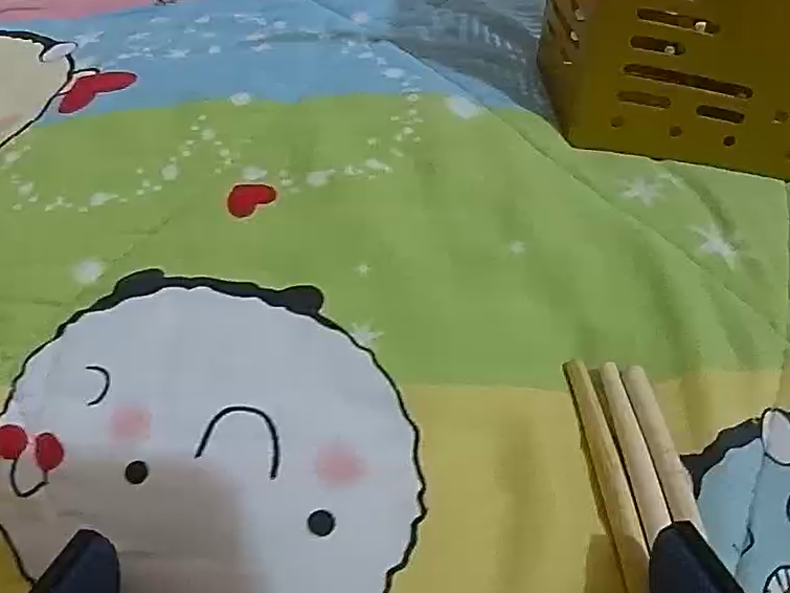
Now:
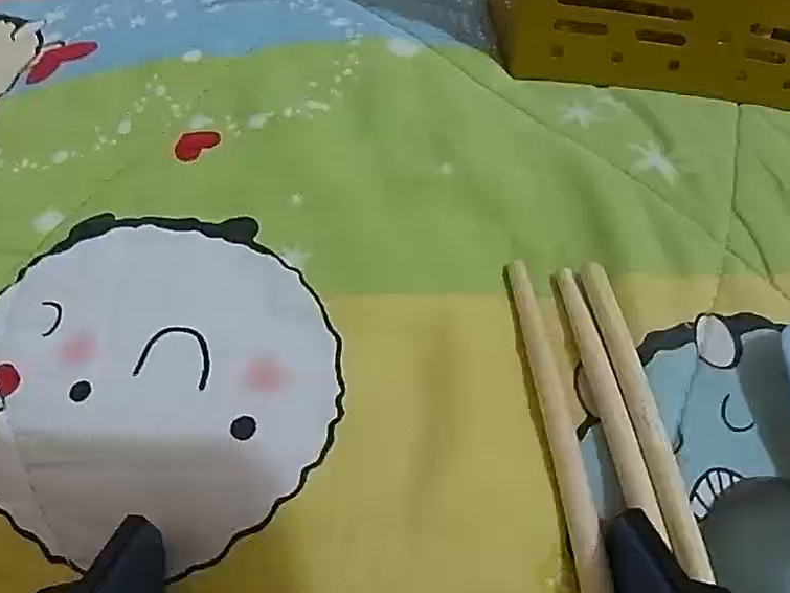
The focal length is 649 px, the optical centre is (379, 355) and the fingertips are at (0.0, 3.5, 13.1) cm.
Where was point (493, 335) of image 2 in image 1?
[564, 432]
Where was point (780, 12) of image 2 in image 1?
out of view
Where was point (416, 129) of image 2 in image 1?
[483, 199]
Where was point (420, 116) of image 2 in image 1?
[485, 185]
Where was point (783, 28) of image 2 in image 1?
out of view
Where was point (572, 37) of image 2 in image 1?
[634, 108]
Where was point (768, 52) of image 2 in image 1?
out of view
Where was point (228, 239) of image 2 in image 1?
[291, 309]
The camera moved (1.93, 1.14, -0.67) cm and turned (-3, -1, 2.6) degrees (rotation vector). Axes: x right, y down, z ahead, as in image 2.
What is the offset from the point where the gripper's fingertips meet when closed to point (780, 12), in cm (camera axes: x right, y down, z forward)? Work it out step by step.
Same point in image 1: out of view, so can't triangulate
Depth ~ 17.6 cm
Right of the camera ~ 14.4 cm
Down from the camera ~ -12.3 cm
From the fingertips = (right, down, depth) - fingertips = (14.4, -12.3, 17.6) - (0.0, 3.5, 13.1) = (14.4, -15.8, 4.5) cm
If I closed now, would that point be between the fingertips? no
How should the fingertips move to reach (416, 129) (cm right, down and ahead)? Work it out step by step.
Same point in image 1: (483, 199)
Lens distortion: small
Corrected for the turn = (483, 199) rotated by (3, 1, -2.6) degrees = (488, 157)
Disparity in x = 488 - 416 = 72 px
Pixels from centre = 488 - 379 = 109 px
Depth = (focal length * move right - pixels from centre * move ahead) / disparity = (649 * 1.93 - 109 * (-0.67)) / 72 = (1252.57 - (-73.03)) / 72 = 1325.6 / 72 = 18.4 cm
Right of the camera ~ 1.1 cm
Down from the camera ~ -6.6 cm
From the fingertips = (right, down, depth) - fingertips = (1.1, -6.6, 18.4) - (0.0, 3.5, 13.1) = (1.1, -10.1, 5.3) cm
If I closed now, would that point be between the fingertips? no
